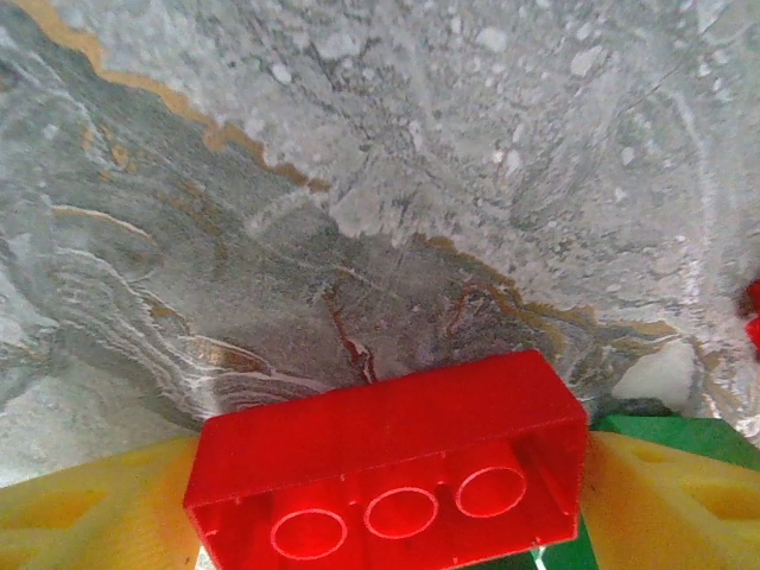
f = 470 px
[request] how should the end effector move to reach the green brick at [665, 434], relative to itself
Use mm. Use a full sentence.
[reply] The gripper-frame move from the fingertips to the green brick at [665, 434] is 58 mm to the right, 0 mm up and 7 mm forward.
[request] fingertips to the red brick at [392, 457] under 50 mm? (yes/no)
[reply] yes
